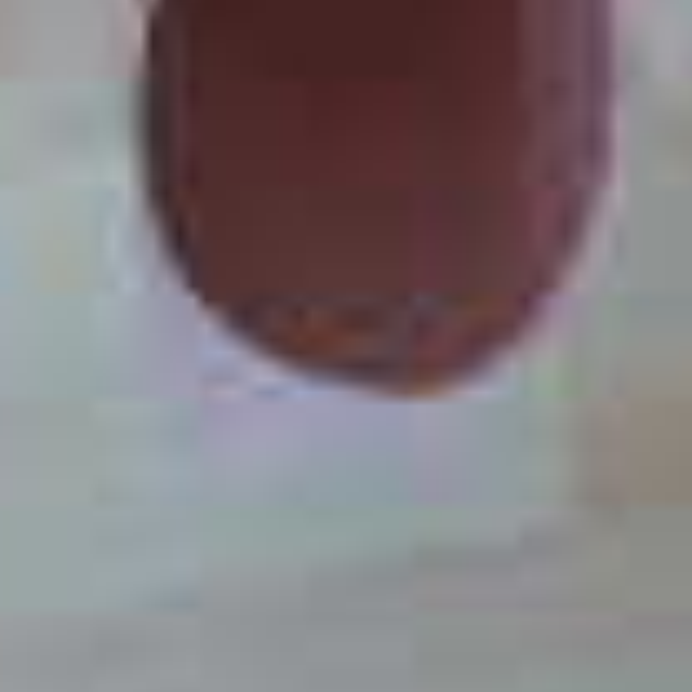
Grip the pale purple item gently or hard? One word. Gently
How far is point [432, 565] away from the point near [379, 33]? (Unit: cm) 11.1 cm
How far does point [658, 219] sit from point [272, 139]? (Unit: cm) 10.8 cm
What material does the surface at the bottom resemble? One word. Wood
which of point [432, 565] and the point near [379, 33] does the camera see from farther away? point [432, 565]
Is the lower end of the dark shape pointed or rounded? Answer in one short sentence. Its lower end is rounded.
